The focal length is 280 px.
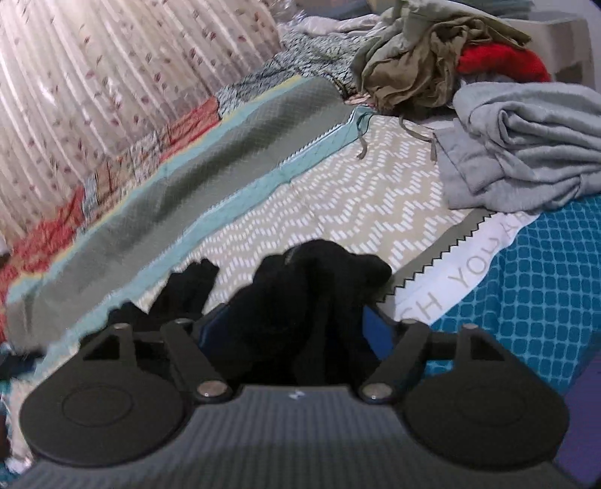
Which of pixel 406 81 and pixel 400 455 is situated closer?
pixel 400 455

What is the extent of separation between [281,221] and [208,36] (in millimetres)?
1207

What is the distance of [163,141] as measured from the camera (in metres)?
0.931

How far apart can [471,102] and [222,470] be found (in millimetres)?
356

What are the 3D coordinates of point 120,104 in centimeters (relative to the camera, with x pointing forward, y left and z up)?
(102.0, 81.7, 64.5)

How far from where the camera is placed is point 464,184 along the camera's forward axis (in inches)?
9.07

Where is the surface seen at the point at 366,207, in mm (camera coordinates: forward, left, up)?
(295, -78, 37)

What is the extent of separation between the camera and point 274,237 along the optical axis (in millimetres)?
350

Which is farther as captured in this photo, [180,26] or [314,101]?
[180,26]

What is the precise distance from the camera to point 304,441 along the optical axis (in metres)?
0.041

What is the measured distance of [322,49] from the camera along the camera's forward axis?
71.9cm

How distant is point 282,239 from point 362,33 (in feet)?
2.037

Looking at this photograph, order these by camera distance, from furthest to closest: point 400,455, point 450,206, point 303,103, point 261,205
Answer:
1. point 303,103
2. point 261,205
3. point 450,206
4. point 400,455

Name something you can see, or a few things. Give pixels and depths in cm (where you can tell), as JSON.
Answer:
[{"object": "blue patterned cloth", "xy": [545, 282]}, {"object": "grey folded garment", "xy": [526, 143]}, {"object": "bedspread", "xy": [338, 196], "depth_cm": 34.0}, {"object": "black pants", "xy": [319, 271]}]

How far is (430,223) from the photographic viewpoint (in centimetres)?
23.3

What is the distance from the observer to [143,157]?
923 mm

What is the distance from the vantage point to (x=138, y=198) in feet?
2.026

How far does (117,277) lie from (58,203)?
1.003 metres
